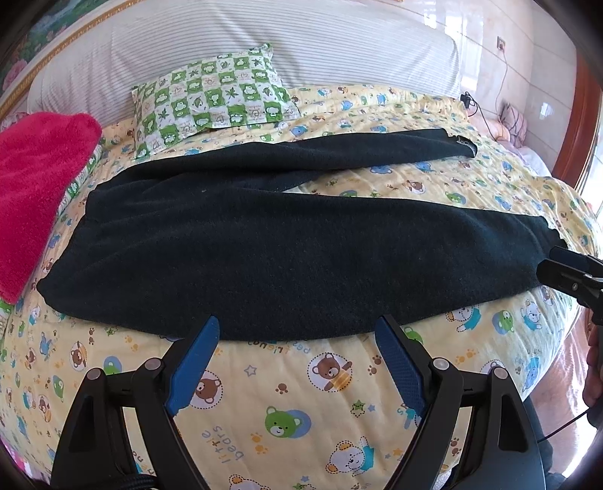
* **farther target (pixel 130,143, pixel 223,161):** pixel 130,143
* **pixel 219,191 z distance from camera:** 0.246 m
* **nearer to lens (pixel 383,179 / pixel 461,137):** pixel 383,179
* **further back: pixel 365,241 or pixel 470,173:** pixel 470,173
* **distance from pixel 223,161 to pixel 383,179:** 0.203 m
* **point-to-point distance pixel 461,137–pixel 130,143:** 0.734 m
